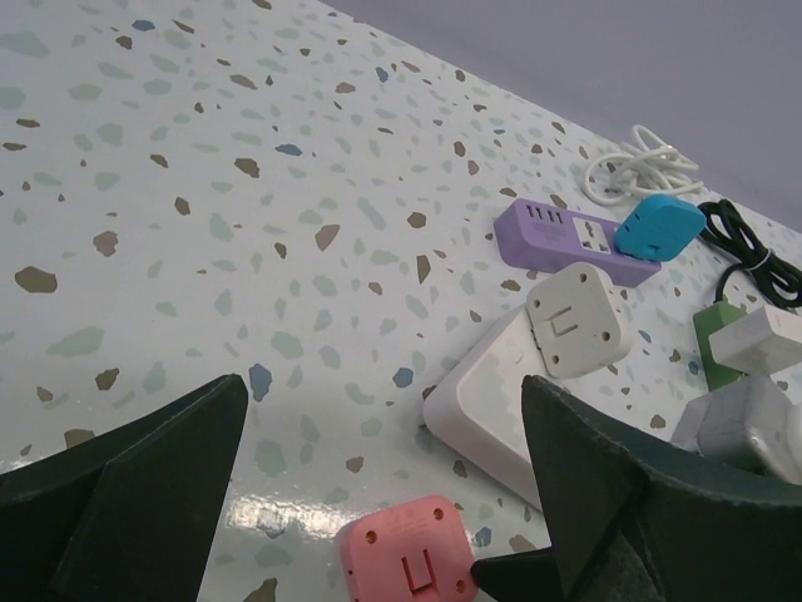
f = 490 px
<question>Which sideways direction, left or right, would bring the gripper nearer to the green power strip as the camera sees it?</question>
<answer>right</answer>
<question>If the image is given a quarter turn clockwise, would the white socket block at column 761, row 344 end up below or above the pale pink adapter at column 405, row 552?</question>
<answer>below</answer>
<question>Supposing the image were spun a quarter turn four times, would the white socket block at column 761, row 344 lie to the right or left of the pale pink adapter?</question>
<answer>right</answer>
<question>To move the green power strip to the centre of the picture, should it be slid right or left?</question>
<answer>left</answer>
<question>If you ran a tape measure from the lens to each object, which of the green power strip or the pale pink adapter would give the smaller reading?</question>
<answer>the pale pink adapter</answer>
